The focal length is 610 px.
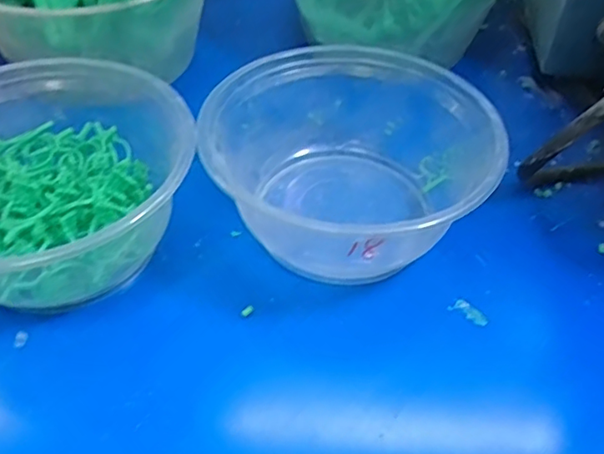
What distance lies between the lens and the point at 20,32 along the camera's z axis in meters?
0.336

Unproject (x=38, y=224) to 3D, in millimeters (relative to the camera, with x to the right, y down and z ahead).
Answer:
(-114, -1, 266)

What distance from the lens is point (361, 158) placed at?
0.343 meters

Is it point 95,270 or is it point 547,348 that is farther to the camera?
point 547,348

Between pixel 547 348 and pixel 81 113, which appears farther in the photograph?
pixel 547 348

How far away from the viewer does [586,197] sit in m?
0.329

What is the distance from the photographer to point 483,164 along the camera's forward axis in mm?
275

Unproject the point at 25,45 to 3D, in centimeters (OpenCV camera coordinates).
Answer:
(-15.3, -10.1, 34.0)

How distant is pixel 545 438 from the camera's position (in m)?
0.416

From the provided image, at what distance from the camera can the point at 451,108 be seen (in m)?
0.303

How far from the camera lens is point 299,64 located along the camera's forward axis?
1.034 ft

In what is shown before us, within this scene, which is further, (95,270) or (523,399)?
(523,399)

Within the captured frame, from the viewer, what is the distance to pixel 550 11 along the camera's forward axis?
0.376 metres

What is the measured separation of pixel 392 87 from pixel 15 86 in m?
0.192

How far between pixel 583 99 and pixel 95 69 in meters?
0.282

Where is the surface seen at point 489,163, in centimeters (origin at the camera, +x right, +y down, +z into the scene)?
(8.2, -2.8, 26.8)

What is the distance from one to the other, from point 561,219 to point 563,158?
0.165 ft

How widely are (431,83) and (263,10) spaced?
0.220 metres

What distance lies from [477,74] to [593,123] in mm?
155

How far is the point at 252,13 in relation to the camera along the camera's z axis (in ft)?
1.607

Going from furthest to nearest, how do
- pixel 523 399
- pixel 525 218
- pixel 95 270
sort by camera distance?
pixel 523 399 > pixel 525 218 > pixel 95 270

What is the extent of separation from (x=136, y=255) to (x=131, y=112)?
8.2cm

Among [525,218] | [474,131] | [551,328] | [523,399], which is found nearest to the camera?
[474,131]
